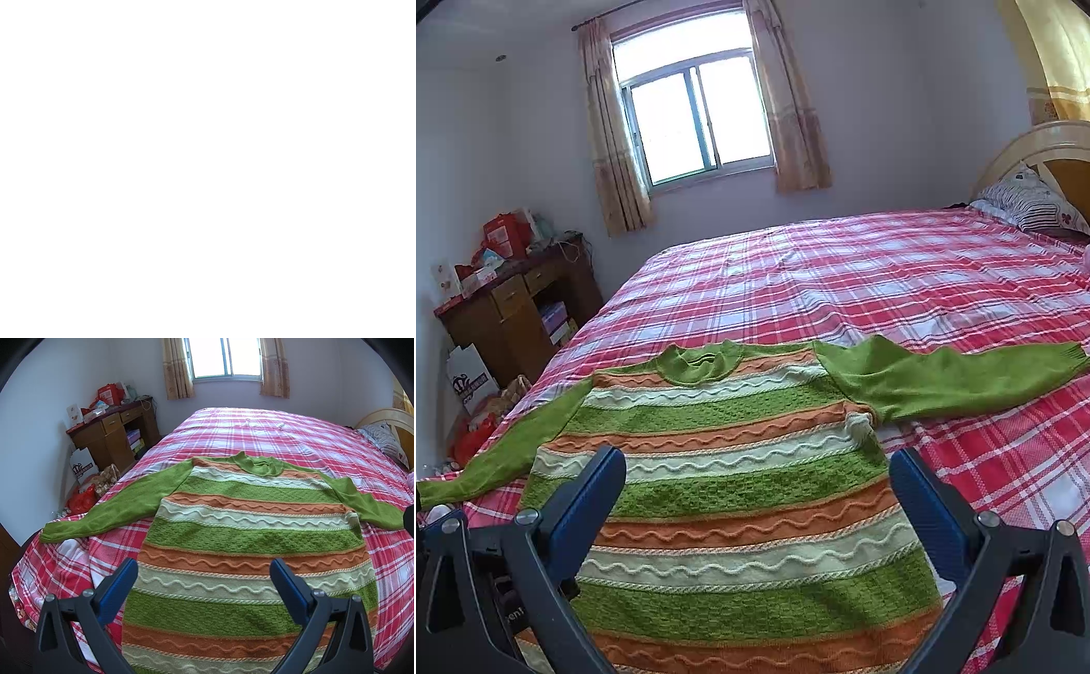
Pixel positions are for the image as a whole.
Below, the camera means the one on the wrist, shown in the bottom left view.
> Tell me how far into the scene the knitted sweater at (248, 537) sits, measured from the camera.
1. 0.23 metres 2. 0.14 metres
1
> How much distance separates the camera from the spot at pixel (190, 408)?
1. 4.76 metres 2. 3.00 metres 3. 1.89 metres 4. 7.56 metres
3
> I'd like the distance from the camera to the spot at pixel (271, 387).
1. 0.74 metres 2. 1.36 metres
2
